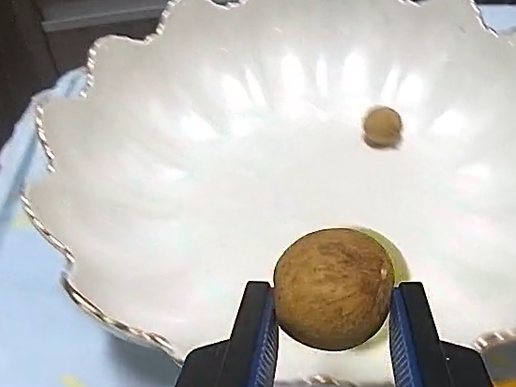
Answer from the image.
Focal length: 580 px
1. Would you mind estimating how wide the small brown round fruit at x=331, y=279 is?
Somewhere near 2.4 cm.
2. So how far away from us is the white scalloped bowl at x=211, y=139 in this picture?
Its depth is about 34.3 cm.
3. Taking depth into account, what's the distance between the small brown round fruit at x=331, y=279 and the white scalloped bowl at x=211, y=139?
Around 24.5 cm.
